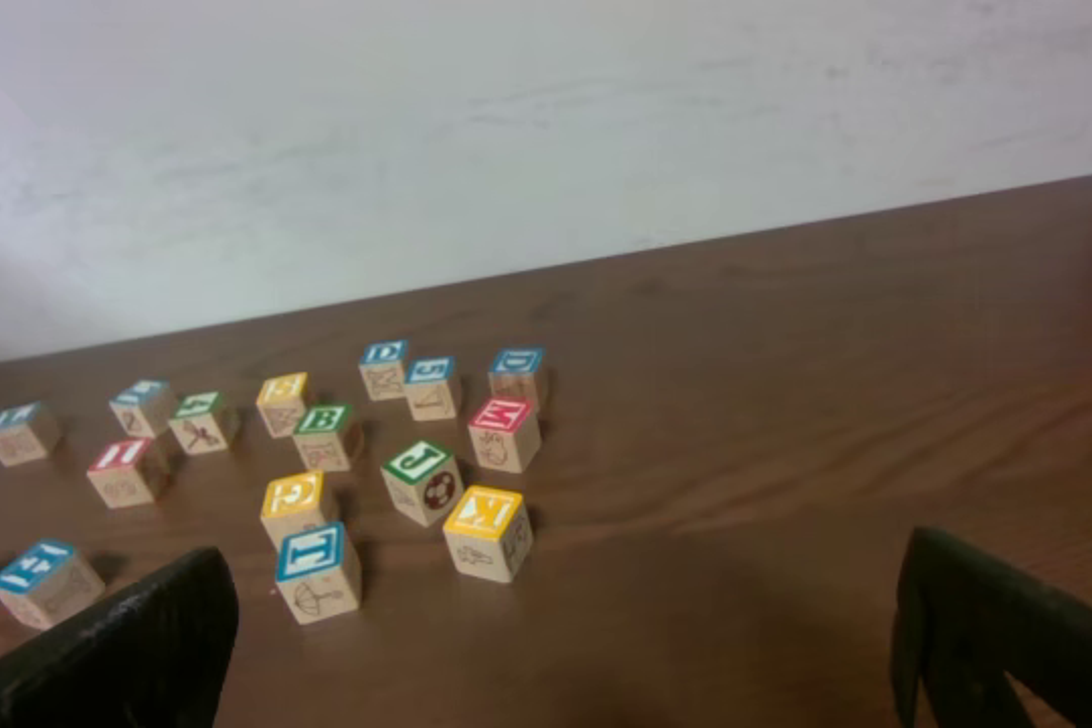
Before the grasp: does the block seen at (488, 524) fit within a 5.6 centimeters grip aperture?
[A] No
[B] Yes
B
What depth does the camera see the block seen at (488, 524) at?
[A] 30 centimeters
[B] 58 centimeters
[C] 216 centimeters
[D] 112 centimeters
A
